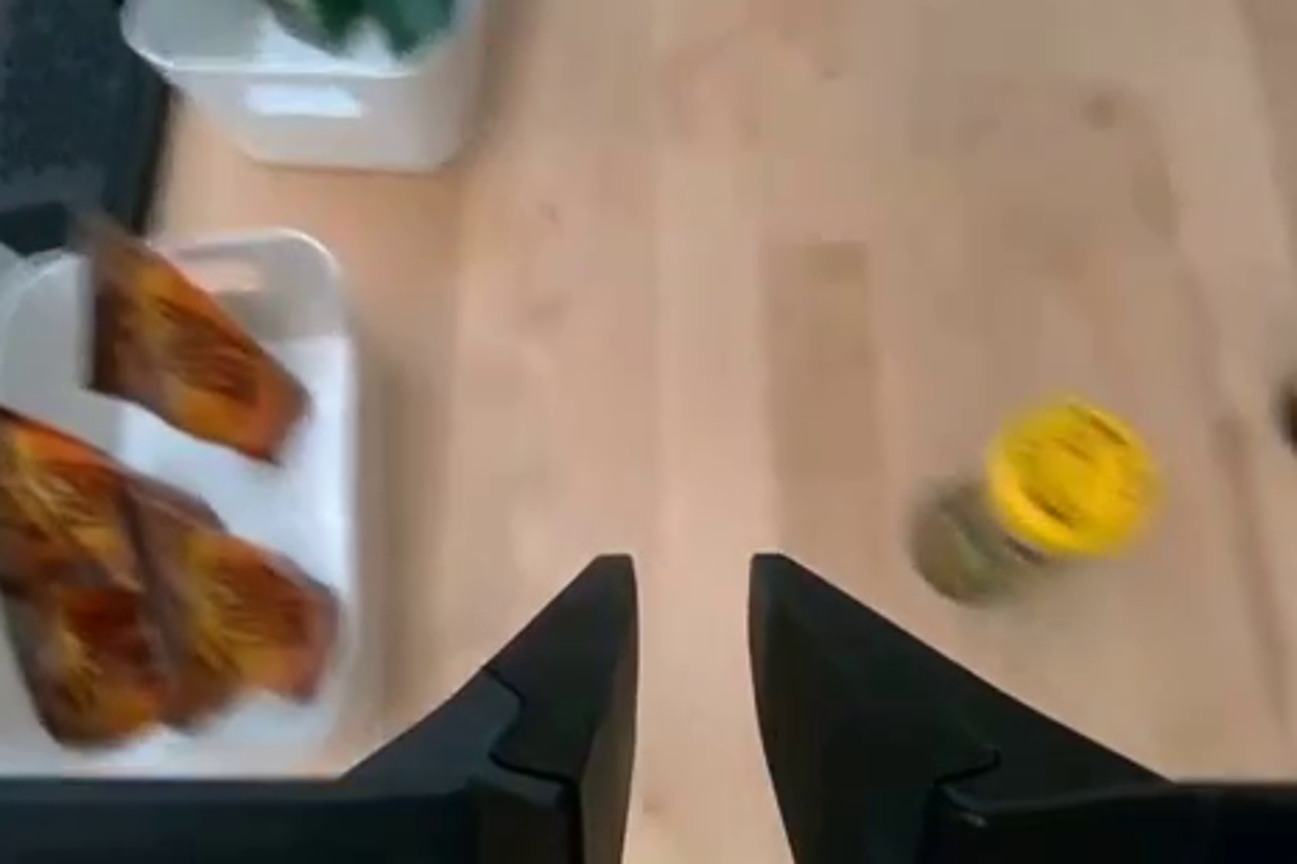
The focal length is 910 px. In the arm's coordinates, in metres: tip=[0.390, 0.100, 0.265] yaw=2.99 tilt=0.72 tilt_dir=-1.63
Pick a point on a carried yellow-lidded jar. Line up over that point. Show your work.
Carried yellow-lidded jar: at (1055, 507)
Going straight down, the gripper lands at: (689, 744)
Offset right in the picture ≈ 0.110 m
Offset up in the picture ≈ 0.059 m
Picture right, in the arm's axes = (cos(yaw), sin(yaw)) = (cos(2.99), sin(2.99)) = (-0.989, 0.151)
Picture up, in the arm's axes = (-sin(yaw), cos(yaw)) = (-0.151, -0.989)
Move = offset right × picture right + offset up × picture up = 0.110 × (-0.989, 0.151) + 0.059 × (-0.151, -0.989) = (-0.118, -0.042) m
Goal = tip + move = (0.390, 0.100) + (-0.118, -0.042) = (0.272, 0.058) m
Distance to move = √((-0.118)² + (-0.042)²) = 0.125 m
Already lined up (within 0.02 m)? 0.125 ≥ 0.02, so no
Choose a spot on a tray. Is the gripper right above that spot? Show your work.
Tray: at (283, 501)
Going straight down, the gripper lands at: (689, 744)
Offset right in the picture ≈ -0.174 m
Offset up in the picture ≈ 0.102 m
Picture right, in the arm's axes = (cos(yaw), sin(yaw)) = (cos(2.99), sin(2.99)) = (-0.989, 0.151)
Picture up, in the arm's axes = (-sin(yaw), cos(yaw)) = (-0.151, -0.989)
Move = offset right × picture right + offset up × picture up = -0.174 × (-0.989, 0.151) + 0.102 × (-0.151, -0.989) = (0.157, -0.127) m
Goal = tip + move = (0.390, 0.100) + (0.157, -0.127) = (0.547, -0.027) m
Distance to move = √(0.157² + (-0.127)²) = 0.202 m
Lined up (within 0.02 m)? 0.202 ≥ 0.02, so no
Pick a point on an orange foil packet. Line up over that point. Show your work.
Orange foil packet: at (180, 359)
Going straight down, the gripper lands at: (689, 744)
Offset right in the picture ≈ -0.186 m
Offset up in the picture ≈ 0.133 m
Picture right, in the arm's axes = (cos(yaw), sin(yaw)) = (cos(2.99), sin(2.99)) = (-0.989, 0.151)
Picture up, in the arm's axes = (-sin(yaw), cos(yaw)) = (-0.151, -0.989)
Move = offset right × picture right + offset up × picture up = -0.186 × (-0.989, 0.151) + 0.133 × (-0.151, -0.989) = (0.164, -0.160) m
Goal = tip + move = (0.390, 0.100) + (0.164, -0.160) = (0.554, -0.060) m
Distance to move = √(0.164² + (-0.160)²) = 0.229 m
Already lined up (within 0.02 m)? 0.229 ≥ 0.02, so no
